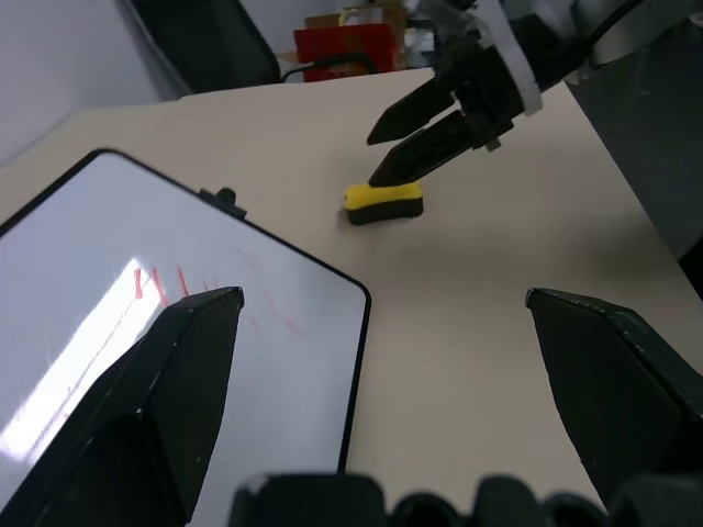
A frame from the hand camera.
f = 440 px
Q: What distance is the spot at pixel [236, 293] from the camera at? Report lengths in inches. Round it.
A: 4 in
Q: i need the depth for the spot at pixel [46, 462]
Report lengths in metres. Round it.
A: 0.05 m
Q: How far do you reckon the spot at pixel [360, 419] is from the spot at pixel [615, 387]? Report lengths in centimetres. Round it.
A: 19 cm
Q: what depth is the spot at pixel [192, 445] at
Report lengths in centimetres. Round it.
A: 7 cm
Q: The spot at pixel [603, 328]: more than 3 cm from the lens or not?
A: yep
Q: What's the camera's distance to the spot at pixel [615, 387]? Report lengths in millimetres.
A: 71 mm
